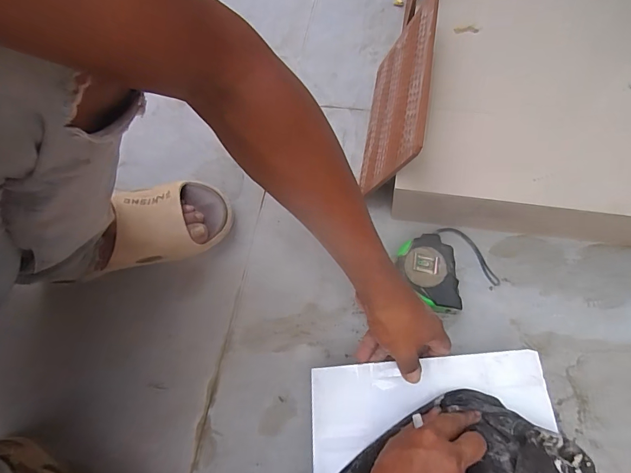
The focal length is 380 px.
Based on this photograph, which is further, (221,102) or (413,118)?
(413,118)

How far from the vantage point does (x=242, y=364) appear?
512mm

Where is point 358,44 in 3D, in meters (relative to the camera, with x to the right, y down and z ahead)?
(0.076, -0.335, 0.638)

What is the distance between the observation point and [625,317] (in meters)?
0.44

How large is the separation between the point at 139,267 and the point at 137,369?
0.13 meters

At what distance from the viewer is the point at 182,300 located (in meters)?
0.54

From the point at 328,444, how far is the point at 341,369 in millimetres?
72

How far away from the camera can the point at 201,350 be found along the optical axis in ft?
1.72

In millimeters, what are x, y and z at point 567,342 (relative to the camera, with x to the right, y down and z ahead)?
(311, 130, 448)

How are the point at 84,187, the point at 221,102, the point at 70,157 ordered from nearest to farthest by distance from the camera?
1. the point at 221,102
2. the point at 70,157
3. the point at 84,187

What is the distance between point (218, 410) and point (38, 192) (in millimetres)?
328

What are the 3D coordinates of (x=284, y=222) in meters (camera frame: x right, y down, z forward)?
(-0.041, -0.022, 0.563)

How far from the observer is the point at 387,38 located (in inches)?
24.81

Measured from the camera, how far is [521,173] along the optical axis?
1.387ft

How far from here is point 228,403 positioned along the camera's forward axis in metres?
0.50

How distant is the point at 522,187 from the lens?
416 millimetres

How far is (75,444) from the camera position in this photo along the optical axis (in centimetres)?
51.0

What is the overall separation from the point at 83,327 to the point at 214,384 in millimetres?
187

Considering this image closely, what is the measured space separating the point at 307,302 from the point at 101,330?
264 mm

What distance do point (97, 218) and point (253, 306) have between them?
0.718 ft

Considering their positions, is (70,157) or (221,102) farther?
(70,157)

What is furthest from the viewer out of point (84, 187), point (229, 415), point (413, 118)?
point (229, 415)

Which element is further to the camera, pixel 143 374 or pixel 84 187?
pixel 143 374
